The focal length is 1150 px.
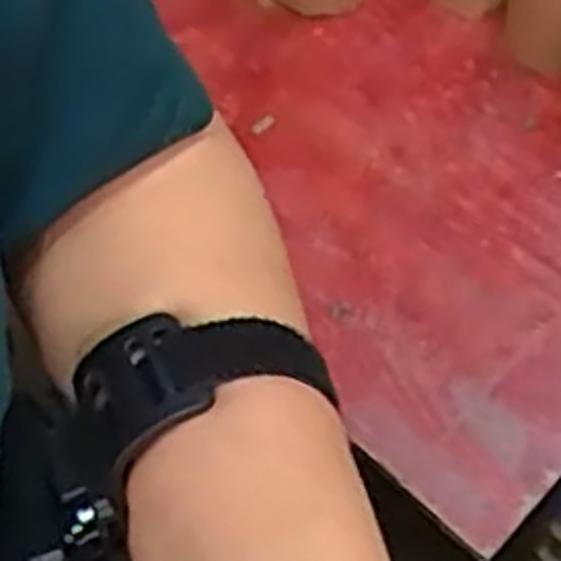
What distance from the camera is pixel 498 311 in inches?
30.44

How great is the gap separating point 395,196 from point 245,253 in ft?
1.625

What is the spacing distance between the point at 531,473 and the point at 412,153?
252mm

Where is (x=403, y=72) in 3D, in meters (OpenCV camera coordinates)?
(0.094, -0.158, 0.864)

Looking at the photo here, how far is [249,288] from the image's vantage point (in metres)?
0.331

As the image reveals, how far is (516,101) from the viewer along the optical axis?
0.851 metres

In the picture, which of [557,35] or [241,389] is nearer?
[241,389]

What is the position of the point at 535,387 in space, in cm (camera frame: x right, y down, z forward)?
(16.6, 7.0, 74.6)

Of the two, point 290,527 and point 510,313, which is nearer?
point 290,527

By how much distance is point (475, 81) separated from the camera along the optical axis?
0.863m

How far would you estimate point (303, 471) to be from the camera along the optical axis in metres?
0.284

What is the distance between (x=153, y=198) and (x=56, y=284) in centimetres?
3.6

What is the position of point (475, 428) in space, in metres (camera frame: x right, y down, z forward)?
(0.124, 0.094, 0.732)

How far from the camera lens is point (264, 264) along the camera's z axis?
0.337 metres

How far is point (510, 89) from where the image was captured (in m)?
0.857

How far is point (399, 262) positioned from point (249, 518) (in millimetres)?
521

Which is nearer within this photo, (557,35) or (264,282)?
(264,282)

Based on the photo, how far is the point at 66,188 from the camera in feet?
1.077

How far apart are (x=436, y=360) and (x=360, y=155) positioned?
172 millimetres

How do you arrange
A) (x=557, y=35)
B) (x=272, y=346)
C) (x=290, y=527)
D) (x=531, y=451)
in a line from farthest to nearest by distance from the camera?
1. (x=557, y=35)
2. (x=531, y=451)
3. (x=272, y=346)
4. (x=290, y=527)

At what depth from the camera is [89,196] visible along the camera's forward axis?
33.0cm

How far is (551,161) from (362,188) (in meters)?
0.142

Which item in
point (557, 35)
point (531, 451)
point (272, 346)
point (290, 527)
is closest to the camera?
point (290, 527)
